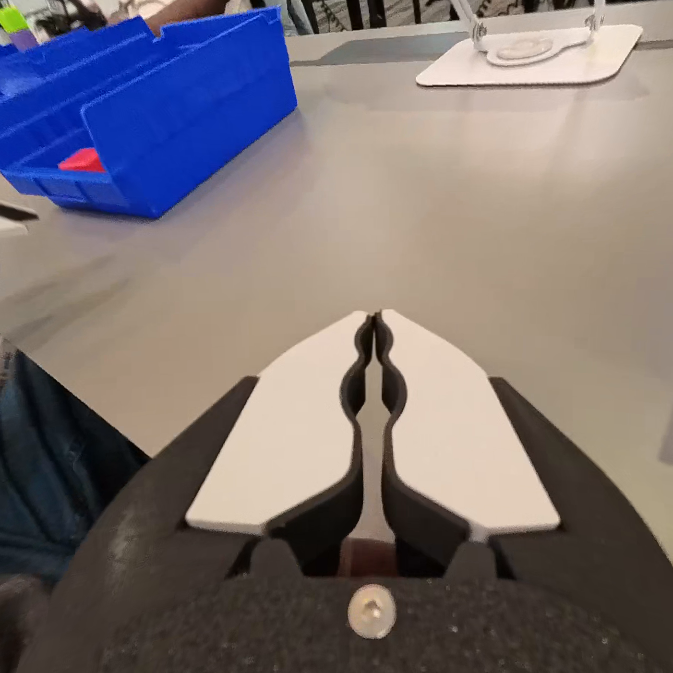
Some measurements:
how much farther is the red cube @ (81, 160) compared to the point at (180, 61)
I need it in metres. Approximately 0.067 metres.
Need to know the nearer one: the point at (340, 575) or the point at (380, 296). The point at (340, 575).
Judging from the image, how far is the point at (340, 575) from the red cube @ (81, 160) in metres? Approximately 0.492 metres.
Please tell me the depth of the point at (60, 65) as seen from the camera. I need it in metres. Approximately 0.835 metres.
Of the two, the point at (194, 8) and the point at (80, 364), which one is farther back? The point at (194, 8).
In this picture, how far from the camera is the point at (192, 375) in metres? Approximately 0.248 metres.
how far between the point at (80, 364) and the point at (192, 375)
I need it in metres. Approximately 0.095 metres.
